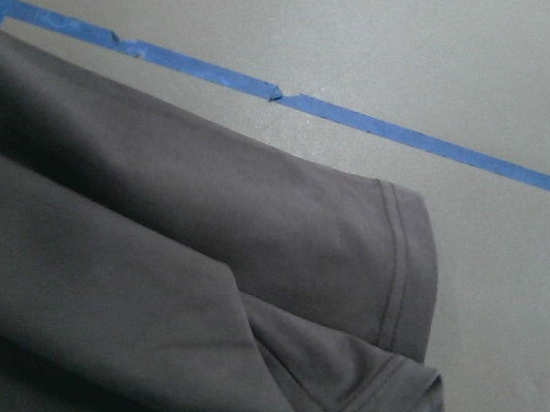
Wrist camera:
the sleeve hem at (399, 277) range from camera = 20.3 centimetres
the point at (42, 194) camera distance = 16.7 centimetres
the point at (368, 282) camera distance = 19.9 centimetres
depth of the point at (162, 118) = 20.2 centimetres
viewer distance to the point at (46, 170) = 17.7 centimetres
